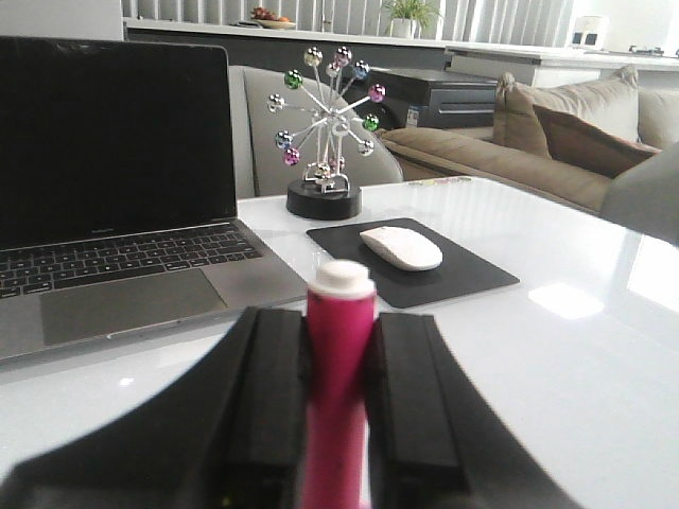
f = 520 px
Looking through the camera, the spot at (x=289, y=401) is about 8 cm away.
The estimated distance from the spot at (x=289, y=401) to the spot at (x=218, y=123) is 56 cm.
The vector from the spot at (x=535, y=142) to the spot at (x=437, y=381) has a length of 164 cm.
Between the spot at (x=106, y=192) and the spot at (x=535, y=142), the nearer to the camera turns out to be the spot at (x=106, y=192).
